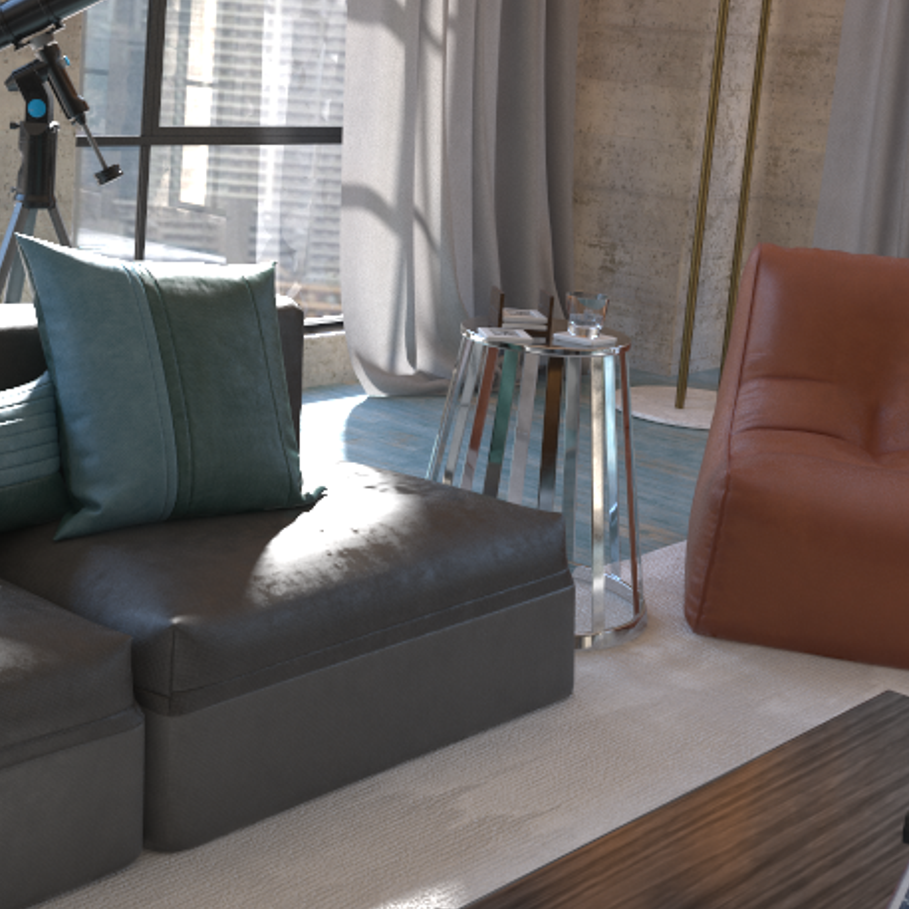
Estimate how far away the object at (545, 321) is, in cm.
365.2
